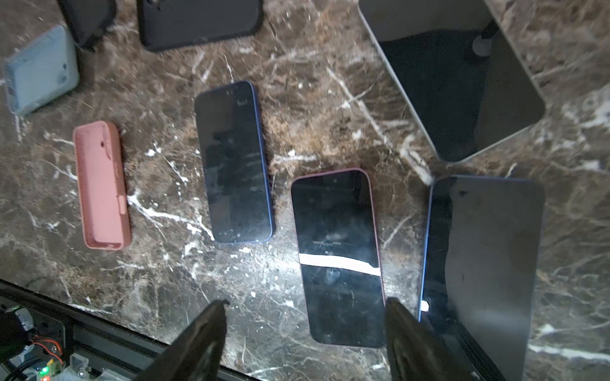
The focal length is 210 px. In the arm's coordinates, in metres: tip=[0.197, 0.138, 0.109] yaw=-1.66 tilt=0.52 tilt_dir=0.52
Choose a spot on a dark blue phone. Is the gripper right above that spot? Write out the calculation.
Dark blue phone: at (227, 114)
Spot straight below the gripper: (336, 245)
Offset right in the image ≈ -0.108 m
Offset up in the image ≈ 0.114 m
Image right, in the arm's axes = (cos(yaw), sin(yaw)) = (cos(-1.66), sin(-1.66)) = (-0.089, -0.996)
Image up, in the arm's axes = (-sin(yaw), cos(yaw)) = (0.996, -0.089)
Move = offset right × image right + offset up × image up = -0.108 × (-0.089, -0.996) + 0.114 × (0.996, -0.089) = (0.123, 0.097) m
Target = tip + move = (0.197, 0.138) + (0.123, 0.097) = (0.320, 0.235) m
Distance to move = √(0.123² + 0.097²) = 0.157 m
Lined up (within 0.02 m)? 0.157 ≥ 0.02, so no
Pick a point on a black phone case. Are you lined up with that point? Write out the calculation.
Black phone case: at (174, 23)
Spot straight below the gripper: (336, 245)
Offset right in the image ≈ -0.180 m
Offset up in the image ≈ 0.214 m
Image right, in the arm's axes = (cos(yaw), sin(yaw)) = (cos(-1.66), sin(-1.66)) = (-0.089, -0.996)
Image up, in the arm's axes = (-sin(yaw), cos(yaw)) = (0.996, -0.089)
Move = offset right × image right + offset up × image up = -0.180 × (-0.089, -0.996) + 0.214 × (0.996, -0.089) = (0.229, 0.160) m
Target = tip + move = (0.197, 0.138) + (0.229, 0.160) = (0.426, 0.298) m
Distance to move = √(0.229² + 0.160²) = 0.279 m
Lined up (within 0.02 m)? 0.279 ≥ 0.02, so no
